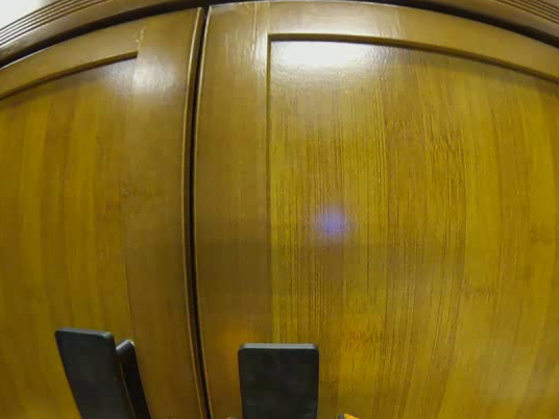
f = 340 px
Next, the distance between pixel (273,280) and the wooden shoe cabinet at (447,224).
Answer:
roughly 91 millimetres
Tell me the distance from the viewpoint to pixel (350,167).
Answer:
roughly 152 millimetres
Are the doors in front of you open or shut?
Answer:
The doors are shut, with just a narrow dark gap between them.
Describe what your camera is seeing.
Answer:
A close view of two glossy, yellowish-brown wooden cabinet doors with raised frames, with the dark fingers of a gripper at the bottom.
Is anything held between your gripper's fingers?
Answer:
No, nothing can be seen held between the gripper's fingers.
